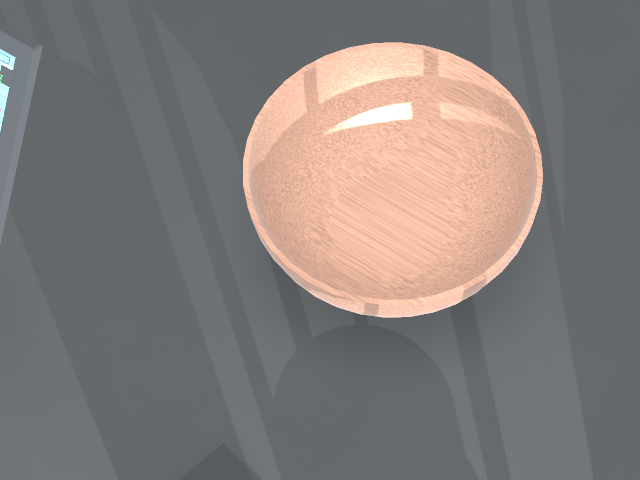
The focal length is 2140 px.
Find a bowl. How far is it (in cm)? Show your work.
Pixel: (392, 178)
Endpoints: (292, 76), (493, 278)
Size in the image = sqrt((493 - 292)^2 + (278 - 76)^2) = 285 px
True size ≈ 15.9 cm
Distance = focal length * true size / size in the image = 2140 * 15.9 / 285 = 119.4 cm
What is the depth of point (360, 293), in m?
1.16
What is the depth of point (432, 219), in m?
1.19
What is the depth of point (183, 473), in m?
1.13
